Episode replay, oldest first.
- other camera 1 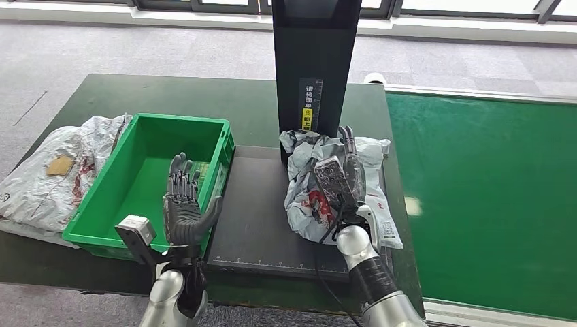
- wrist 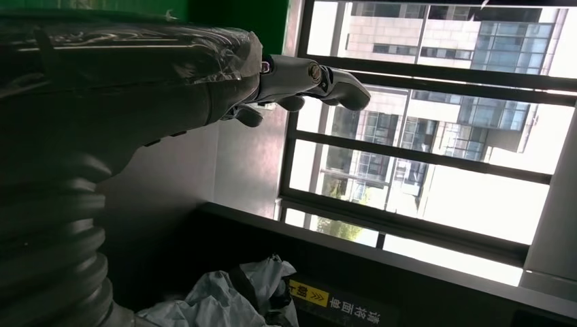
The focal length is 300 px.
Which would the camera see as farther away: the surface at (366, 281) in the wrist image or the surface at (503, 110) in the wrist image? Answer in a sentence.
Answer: The surface at (503, 110) in the wrist image lies farther out.
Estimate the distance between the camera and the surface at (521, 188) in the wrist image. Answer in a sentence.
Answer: The camera is 2.28 meters from the surface at (521, 188) in the wrist image.
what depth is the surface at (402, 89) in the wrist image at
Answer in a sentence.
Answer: The surface at (402, 89) in the wrist image sits about 2.52 meters away.
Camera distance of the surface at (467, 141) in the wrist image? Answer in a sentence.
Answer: That's 2.37 meters.
